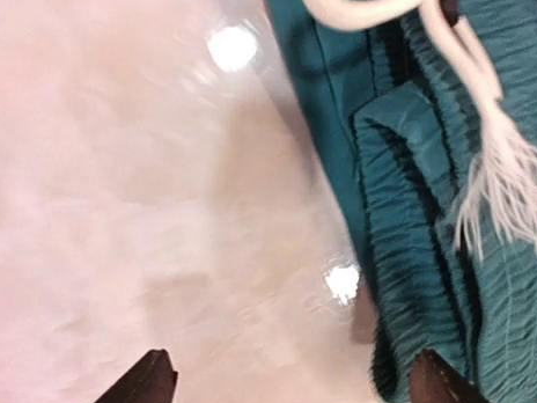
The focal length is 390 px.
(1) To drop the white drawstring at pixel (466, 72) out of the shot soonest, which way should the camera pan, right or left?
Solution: left
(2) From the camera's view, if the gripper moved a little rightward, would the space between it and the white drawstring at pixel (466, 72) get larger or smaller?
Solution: smaller
